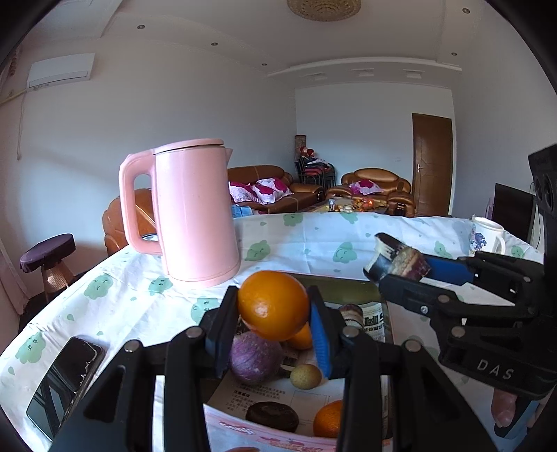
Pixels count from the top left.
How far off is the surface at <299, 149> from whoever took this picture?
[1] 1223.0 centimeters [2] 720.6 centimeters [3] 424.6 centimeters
[3] 424.6 centimeters
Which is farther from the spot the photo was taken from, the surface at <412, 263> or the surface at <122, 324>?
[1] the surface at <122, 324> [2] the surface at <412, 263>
[1] the surface at <122, 324>
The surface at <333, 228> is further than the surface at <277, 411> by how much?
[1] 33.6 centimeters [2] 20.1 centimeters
[1] 33.6 centimeters
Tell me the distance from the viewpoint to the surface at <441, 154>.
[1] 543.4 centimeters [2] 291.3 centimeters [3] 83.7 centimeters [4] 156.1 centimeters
[2] 291.3 centimeters
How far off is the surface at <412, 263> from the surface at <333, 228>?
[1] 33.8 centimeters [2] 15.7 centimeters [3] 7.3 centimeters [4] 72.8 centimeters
[1] 33.8 centimeters
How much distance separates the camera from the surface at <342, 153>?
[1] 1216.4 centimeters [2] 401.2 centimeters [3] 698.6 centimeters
[2] 401.2 centimeters
